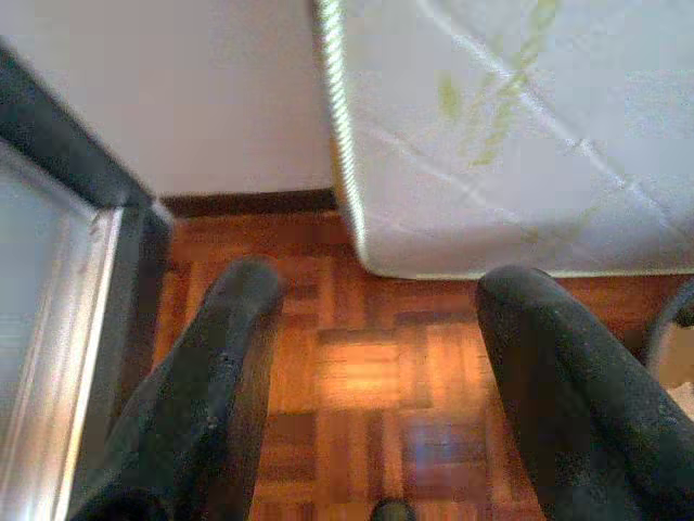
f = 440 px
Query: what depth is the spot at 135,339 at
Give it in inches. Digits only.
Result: 26.1
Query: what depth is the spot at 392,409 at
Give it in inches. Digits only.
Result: 25.7
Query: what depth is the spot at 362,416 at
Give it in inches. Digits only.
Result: 25.7
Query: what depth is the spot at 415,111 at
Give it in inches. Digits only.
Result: 13.0
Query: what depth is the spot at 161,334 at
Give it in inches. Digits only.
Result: 28.3
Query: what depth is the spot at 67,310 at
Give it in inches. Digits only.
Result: 24.7
